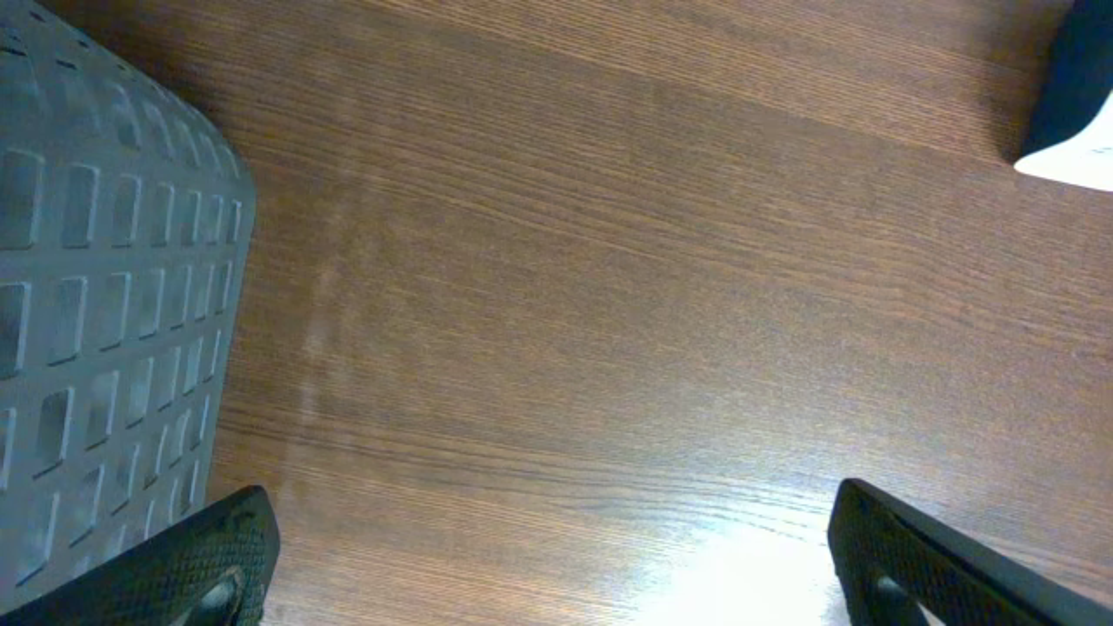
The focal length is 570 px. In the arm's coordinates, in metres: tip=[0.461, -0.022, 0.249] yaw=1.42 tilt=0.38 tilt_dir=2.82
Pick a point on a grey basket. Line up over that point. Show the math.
Grey basket: pixel (126, 181)
Spot straight below the gripper: (529, 332)
Gap right in the picture ≈ -0.147 m
Gap up in the picture ≈ 0.071 m
Picture right, in the arm's axes = (cos(yaw), sin(yaw)) = (cos(1.42), sin(1.42)) = (0.150, 0.989)
Picture up, in the arm's axes = (-sin(yaw), cos(yaw)) = (-0.989, 0.150)
Move = gap right × picture right + gap up × picture up = -0.147 × (0.150, 0.989) + 0.071 × (-0.989, 0.150) = (-0.092, -0.135) m
Goal = tip + move = (0.461, -0.022) + (-0.092, -0.135) = (0.369, -0.157) m
Length of the move = √((-0.092)² + (-0.135)²) = 0.163 m
Lined up to begin with (within 0.02 m)? 0.163 ≥ 0.02, so no
